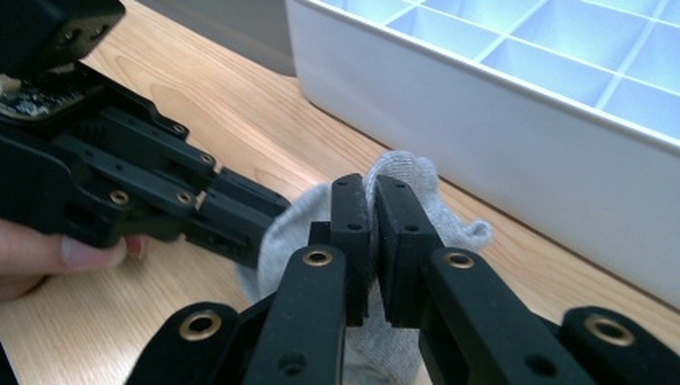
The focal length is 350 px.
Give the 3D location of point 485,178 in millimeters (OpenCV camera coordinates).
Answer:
(77, -7, 183)

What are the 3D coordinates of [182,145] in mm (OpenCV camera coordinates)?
(-71, -21, 157)

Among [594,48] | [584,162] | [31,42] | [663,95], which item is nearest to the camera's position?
[31,42]

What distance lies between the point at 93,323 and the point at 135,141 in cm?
8.4

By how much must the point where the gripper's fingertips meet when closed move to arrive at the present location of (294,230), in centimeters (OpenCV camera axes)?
(-2.6, 0.8, 2.0)

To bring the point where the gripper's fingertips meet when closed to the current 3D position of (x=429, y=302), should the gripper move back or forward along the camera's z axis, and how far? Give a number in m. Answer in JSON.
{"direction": "back", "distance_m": 0.039}

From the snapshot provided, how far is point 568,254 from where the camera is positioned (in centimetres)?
17.7

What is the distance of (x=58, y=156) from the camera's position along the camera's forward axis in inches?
4.24

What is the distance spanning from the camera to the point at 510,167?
0.167 m

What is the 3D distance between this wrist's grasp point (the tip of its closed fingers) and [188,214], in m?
0.069

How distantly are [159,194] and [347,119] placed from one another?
0.137 m

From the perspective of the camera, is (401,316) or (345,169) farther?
(345,169)

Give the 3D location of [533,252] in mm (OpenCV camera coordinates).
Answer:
(100, 31, 178)

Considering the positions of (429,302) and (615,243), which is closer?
(429,302)

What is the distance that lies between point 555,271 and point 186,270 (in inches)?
7.20

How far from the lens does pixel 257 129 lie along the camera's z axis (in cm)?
23.6

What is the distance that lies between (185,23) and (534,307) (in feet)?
1.176

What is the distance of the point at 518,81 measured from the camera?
0.453ft

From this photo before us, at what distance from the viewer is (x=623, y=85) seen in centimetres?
17.8

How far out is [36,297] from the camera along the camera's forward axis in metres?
0.163

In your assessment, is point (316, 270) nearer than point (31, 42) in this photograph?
Yes

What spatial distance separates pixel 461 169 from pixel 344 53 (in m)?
0.091

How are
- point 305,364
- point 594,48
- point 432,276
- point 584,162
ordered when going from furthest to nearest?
point 594,48 > point 584,162 > point 432,276 > point 305,364

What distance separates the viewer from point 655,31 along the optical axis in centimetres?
21.7

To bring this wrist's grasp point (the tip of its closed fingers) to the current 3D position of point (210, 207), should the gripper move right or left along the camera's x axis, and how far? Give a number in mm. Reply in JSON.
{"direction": "left", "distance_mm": 59}

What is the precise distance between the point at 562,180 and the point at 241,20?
302 millimetres

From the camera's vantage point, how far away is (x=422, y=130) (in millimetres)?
191
